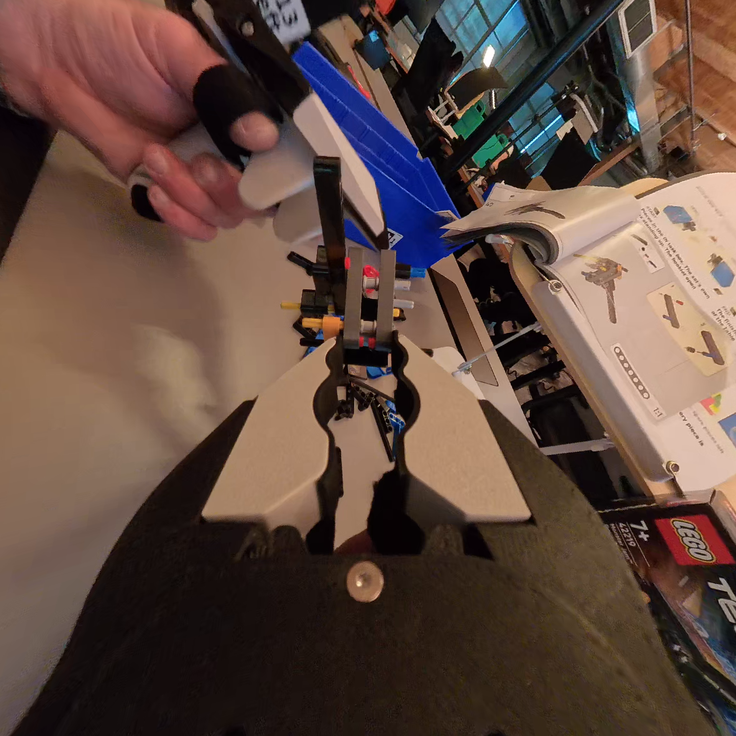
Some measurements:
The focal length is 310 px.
Prompt: Which is more close to camera, the spot at pixel (x=562, y=319) or the spot at pixel (x=68, y=562)?
Response: the spot at pixel (x=68, y=562)

Prompt: I need the actual distance from the spot at pixel (x=269, y=153) to the spot at pixel (x=562, y=319), not the on-screen one. (in cm)
Response: 28.9 centimeters

Prompt: Out of the spot at pixel (x=37, y=537) and the spot at pixel (x=315, y=510), which one is the farther away?
Response: the spot at pixel (x=37, y=537)

Prompt: Quick check: how far is the spot at pixel (x=326, y=242) from the spot at pixel (x=315, y=510) (cm)?
Response: 11.0 centimeters

Prompt: What distance is the spot at pixel (x=269, y=153) from the camera at (cm)?
Response: 15.6 centimeters

Prompt: Estimate how far from the lens the spot at pixel (x=232, y=113) is. (in cm)
Response: 14.3 centimeters

Prompt: Depth reading at the spot at pixel (x=326, y=242) (cm)?
Response: 13.6 centimeters

